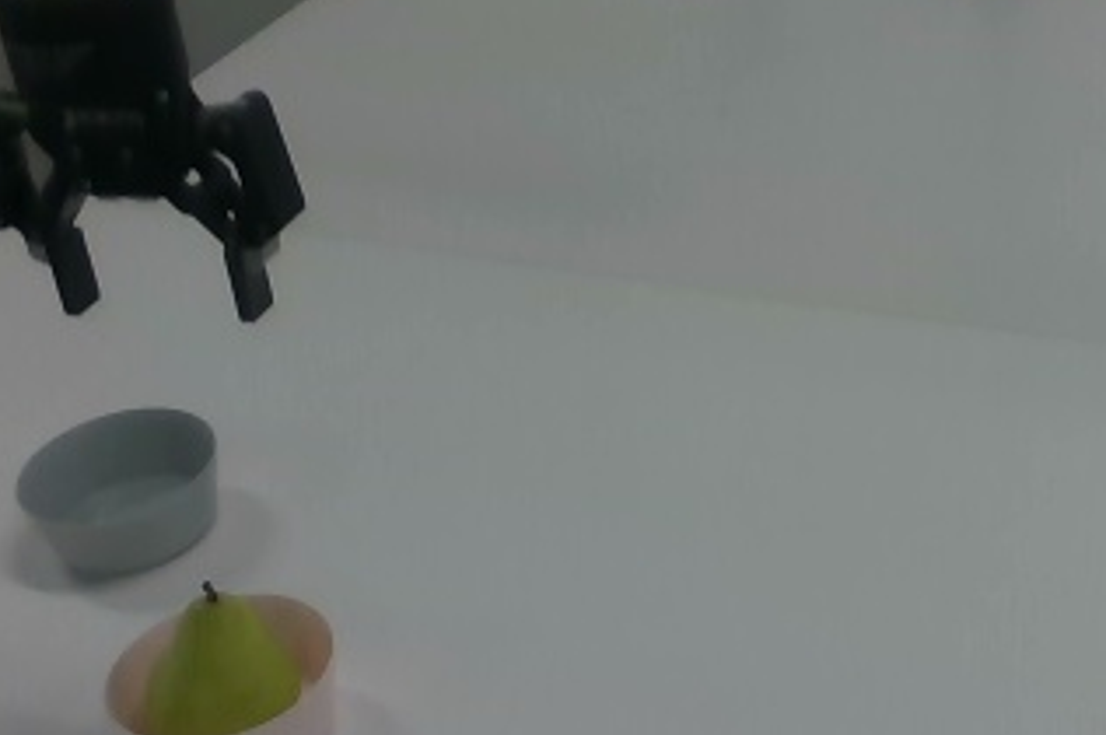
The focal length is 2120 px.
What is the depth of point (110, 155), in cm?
94.4
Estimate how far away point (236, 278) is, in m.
0.959
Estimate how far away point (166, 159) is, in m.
0.937
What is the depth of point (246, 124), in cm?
92.2
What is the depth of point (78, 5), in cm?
88.8
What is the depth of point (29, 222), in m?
0.976
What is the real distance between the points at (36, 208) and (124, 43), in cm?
11.3
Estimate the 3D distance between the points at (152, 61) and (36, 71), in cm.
4.8
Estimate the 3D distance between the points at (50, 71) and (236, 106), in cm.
7.8
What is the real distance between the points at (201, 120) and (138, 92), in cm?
3.1
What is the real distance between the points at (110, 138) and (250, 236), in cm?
7.4
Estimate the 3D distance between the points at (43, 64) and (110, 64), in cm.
2.8
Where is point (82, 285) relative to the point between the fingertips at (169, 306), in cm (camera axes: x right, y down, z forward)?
-4.3, -1.0, 0.8
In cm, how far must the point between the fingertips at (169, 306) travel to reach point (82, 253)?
5.0
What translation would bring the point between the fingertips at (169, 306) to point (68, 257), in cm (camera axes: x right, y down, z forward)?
-4.6, -2.3, -0.3
